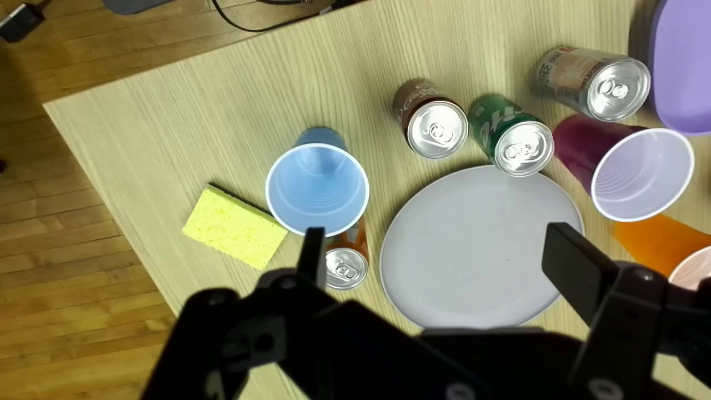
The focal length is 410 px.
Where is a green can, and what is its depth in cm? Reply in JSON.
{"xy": [512, 135], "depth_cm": 36.2}
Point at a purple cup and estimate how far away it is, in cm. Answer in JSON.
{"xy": [628, 161], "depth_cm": 41.7}
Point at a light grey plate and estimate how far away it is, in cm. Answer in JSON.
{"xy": [465, 281], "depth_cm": 55.3}
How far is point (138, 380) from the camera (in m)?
1.75
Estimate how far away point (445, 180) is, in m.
0.49
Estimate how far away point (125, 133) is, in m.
0.46
